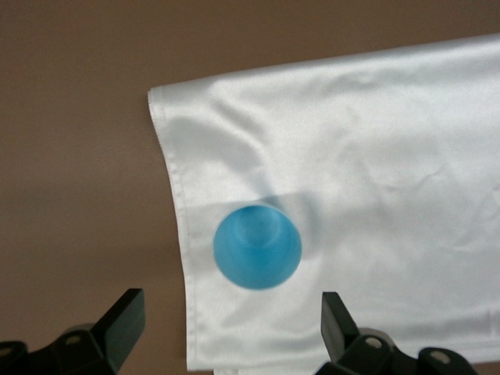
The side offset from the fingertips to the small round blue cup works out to 1.6 cm right.
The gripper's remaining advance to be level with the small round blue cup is 17.2 cm.
